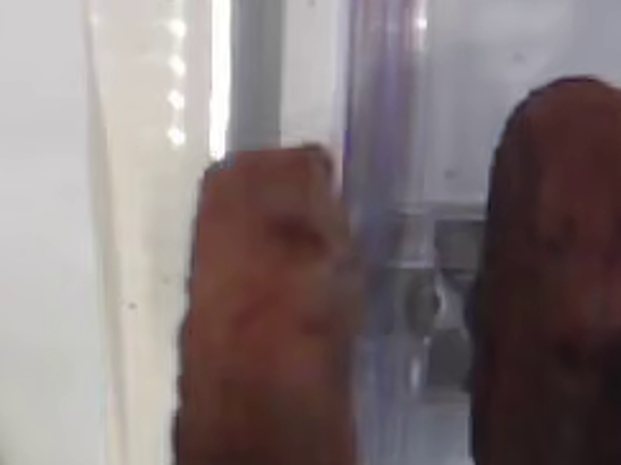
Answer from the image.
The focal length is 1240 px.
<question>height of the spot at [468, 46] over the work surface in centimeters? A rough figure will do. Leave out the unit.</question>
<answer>0</answer>
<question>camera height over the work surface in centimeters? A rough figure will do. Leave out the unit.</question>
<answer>23</answer>
